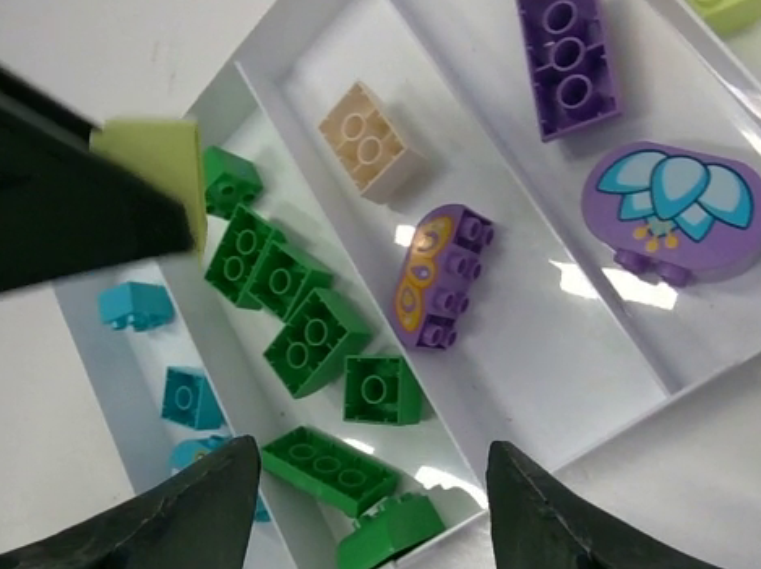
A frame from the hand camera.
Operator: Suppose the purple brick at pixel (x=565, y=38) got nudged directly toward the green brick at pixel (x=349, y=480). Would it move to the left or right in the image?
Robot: left
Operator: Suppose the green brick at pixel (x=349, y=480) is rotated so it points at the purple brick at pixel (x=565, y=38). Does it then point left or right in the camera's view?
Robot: right
